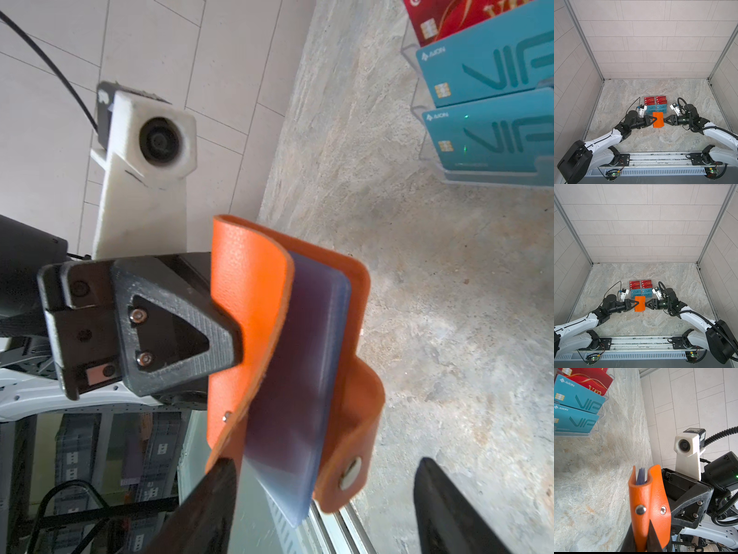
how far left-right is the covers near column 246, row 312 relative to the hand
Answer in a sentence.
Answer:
The TCP must translate sideways to align with the covers near column 246, row 312, by 26 millimetres left.
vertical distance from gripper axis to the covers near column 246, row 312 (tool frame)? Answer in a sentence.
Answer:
For the arm to point straight at the covers near column 246, row 312, its up/down shift in the gripper's own frame is 30 millimetres up.
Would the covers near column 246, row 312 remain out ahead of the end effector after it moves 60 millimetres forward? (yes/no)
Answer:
no
